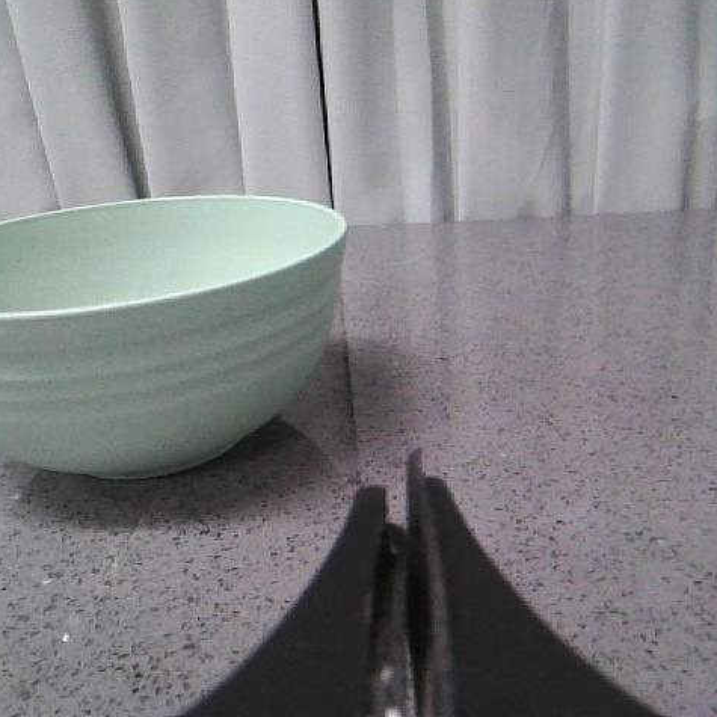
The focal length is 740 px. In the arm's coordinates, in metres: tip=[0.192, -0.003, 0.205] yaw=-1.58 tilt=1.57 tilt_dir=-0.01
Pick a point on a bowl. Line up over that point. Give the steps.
Bowl: at (110, 340)
Where the gripper would land: below the picture
Offset right in the picture ≈ -0.096 m
Offset up in the picture ≈ 0.133 m
Picture right, in the arm's axes = (cos(yaw), sin(yaw)) = (cos(-1.58), sin(-1.58)) = (-0.009, -1.000)
Picture up, in the arm's axes = (-sin(yaw), cos(yaw)) = (1.000, -0.009)
Move = offset right * picture right + offset up * picture up = -0.096 * (-0.009, -1.000) + 0.133 * (1.000, -0.009) = (0.134, 0.095) m
Target = tip + move = (0.192, -0.003) + (0.134, 0.095) = (0.326, 0.092) m
Distance to move = sqrt(0.134^2 + 0.095^2) = 0.164 m
Lined up before the move (within 0.02 m)? 0.164 >= 0.02, so no
